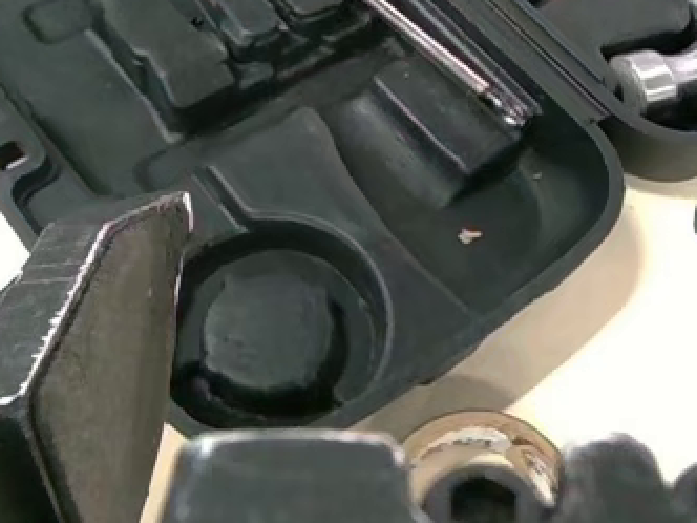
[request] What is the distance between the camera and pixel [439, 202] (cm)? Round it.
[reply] About 24 centimeters.
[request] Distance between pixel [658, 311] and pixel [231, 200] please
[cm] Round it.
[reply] About 12 centimeters.
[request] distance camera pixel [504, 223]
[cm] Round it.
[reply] About 24 centimeters.
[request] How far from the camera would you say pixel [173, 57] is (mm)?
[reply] About 240 millimeters.
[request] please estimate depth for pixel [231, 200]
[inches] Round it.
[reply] About 9 inches.
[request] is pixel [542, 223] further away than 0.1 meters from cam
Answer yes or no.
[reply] Yes.
